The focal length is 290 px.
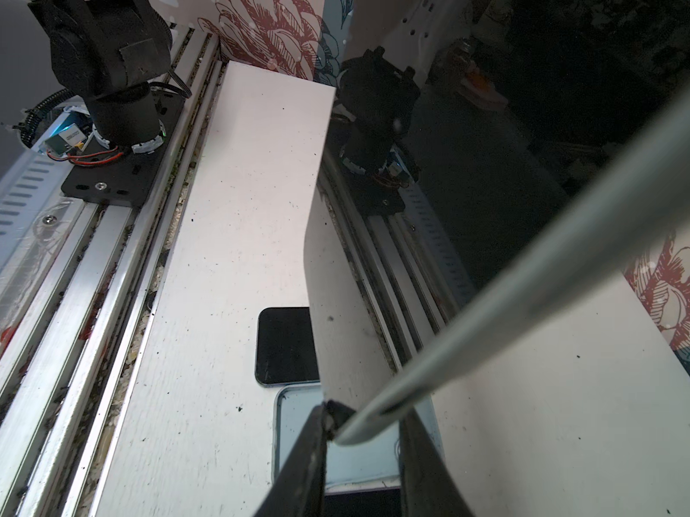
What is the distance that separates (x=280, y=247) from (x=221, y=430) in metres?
0.179

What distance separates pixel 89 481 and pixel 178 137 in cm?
35.2

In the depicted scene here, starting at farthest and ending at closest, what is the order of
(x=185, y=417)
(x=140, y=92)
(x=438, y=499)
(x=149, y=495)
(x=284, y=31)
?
(x=284, y=31) > (x=140, y=92) > (x=185, y=417) > (x=149, y=495) > (x=438, y=499)

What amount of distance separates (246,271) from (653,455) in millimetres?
512

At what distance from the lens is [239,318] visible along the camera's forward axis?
0.296 meters

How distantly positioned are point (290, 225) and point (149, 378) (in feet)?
0.653

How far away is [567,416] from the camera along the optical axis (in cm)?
32.1

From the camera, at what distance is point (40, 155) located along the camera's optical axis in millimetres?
339

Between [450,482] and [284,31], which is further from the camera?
[284,31]

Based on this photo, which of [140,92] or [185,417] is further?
[140,92]

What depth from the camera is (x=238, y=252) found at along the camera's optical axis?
335 mm

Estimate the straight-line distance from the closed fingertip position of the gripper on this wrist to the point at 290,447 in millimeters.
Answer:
189

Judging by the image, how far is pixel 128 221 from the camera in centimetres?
32.6

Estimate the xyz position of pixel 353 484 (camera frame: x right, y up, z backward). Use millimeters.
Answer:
(8, -176, -244)

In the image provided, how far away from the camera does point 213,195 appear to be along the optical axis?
0.367m

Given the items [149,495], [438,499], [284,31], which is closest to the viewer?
[438,499]

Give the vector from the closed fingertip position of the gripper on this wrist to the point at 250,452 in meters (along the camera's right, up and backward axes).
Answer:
(-0.080, -0.097, -0.147)

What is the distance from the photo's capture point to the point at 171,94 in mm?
433

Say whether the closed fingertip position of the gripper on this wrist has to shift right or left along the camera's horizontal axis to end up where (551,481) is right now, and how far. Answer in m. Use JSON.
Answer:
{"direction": "right", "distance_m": 0.202}

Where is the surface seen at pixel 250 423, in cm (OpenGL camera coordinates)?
(-7.8, -13.0, -25.2)

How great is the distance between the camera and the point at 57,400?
0.238 m

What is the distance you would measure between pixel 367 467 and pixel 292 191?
310 mm

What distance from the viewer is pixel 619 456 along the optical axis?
1.018ft

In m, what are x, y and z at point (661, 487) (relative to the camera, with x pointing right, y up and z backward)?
(0.353, -0.239, -0.302)

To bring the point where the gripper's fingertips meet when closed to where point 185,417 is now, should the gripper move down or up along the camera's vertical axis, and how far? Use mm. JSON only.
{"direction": "down", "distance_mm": 71}

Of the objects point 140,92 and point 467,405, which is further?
point 140,92

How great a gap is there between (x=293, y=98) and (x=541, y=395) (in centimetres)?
55.9
